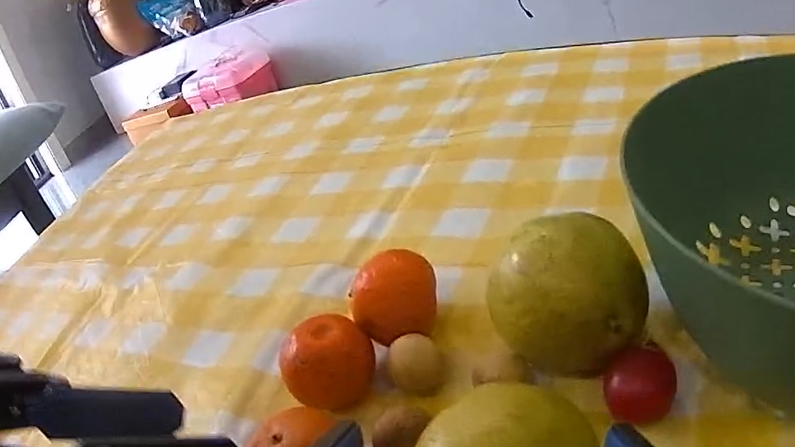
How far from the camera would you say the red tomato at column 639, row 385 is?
0.225 meters, roughly.
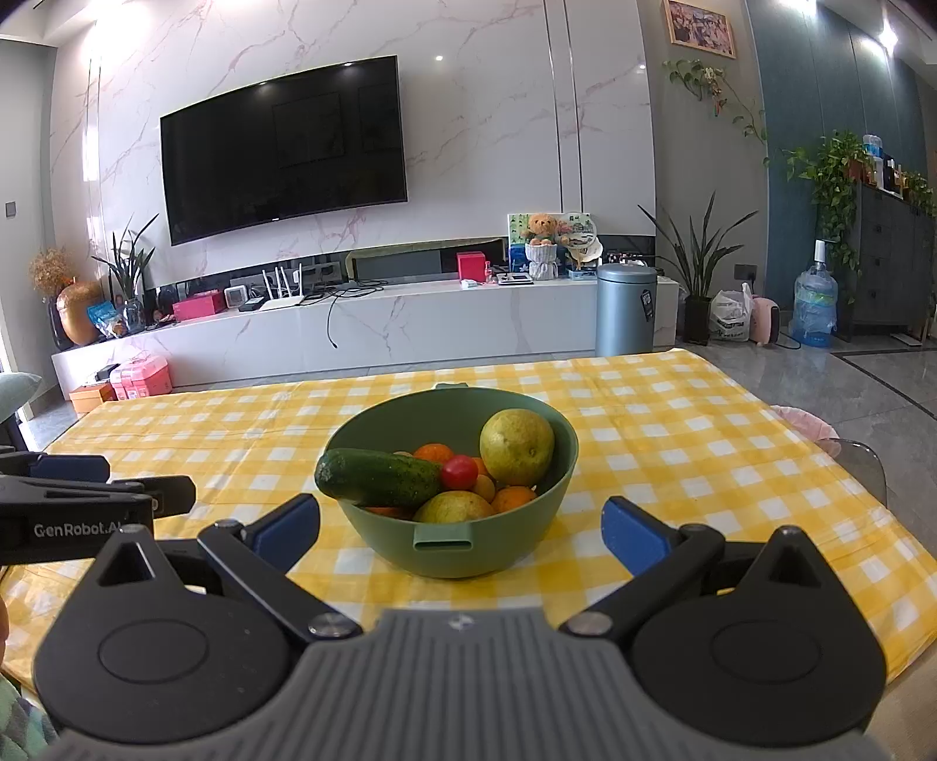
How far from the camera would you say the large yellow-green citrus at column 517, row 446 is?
0.332 meters, roughly.
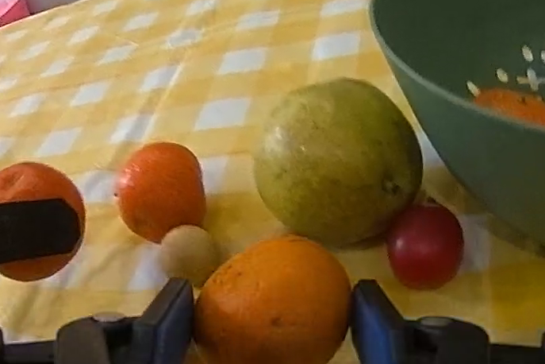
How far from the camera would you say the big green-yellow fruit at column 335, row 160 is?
0.210 meters, roughly.
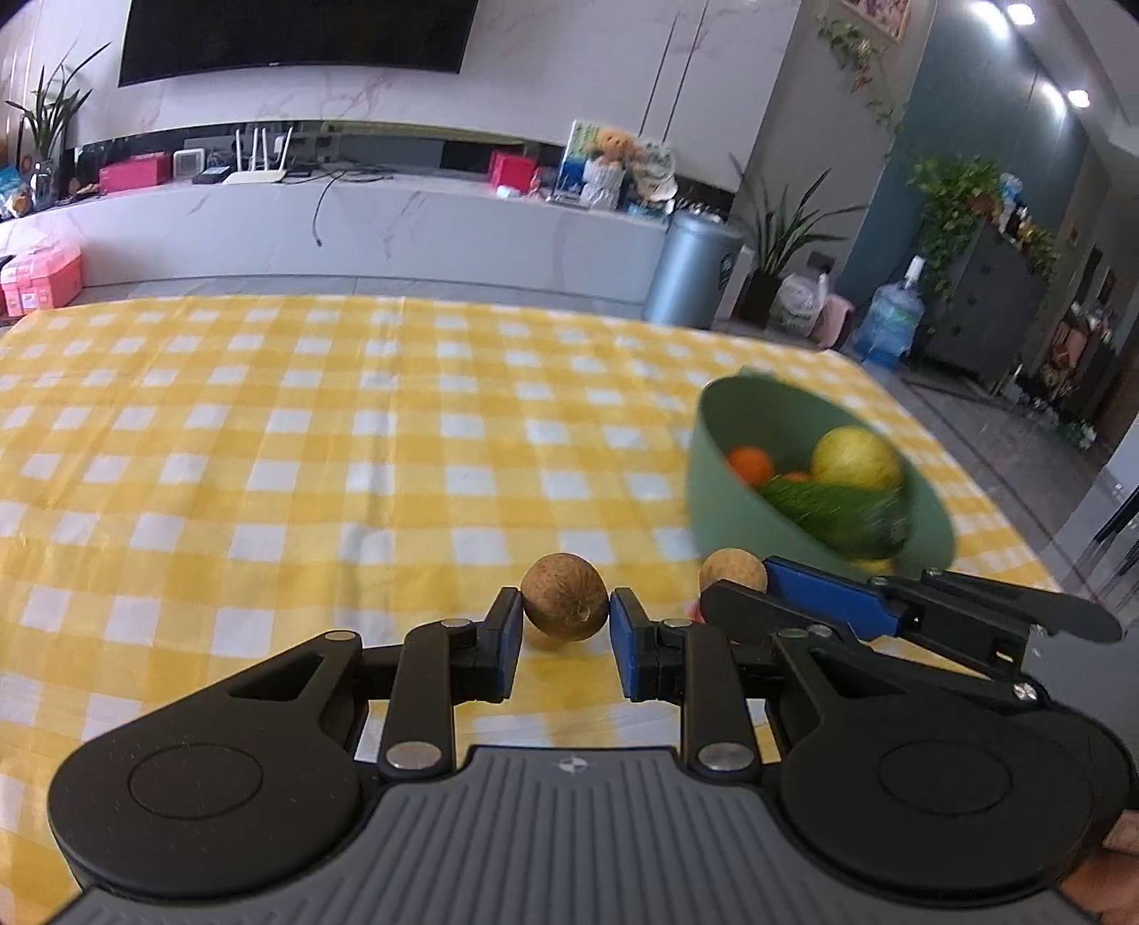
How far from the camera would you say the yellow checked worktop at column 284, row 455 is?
0.306 meters, roughly.
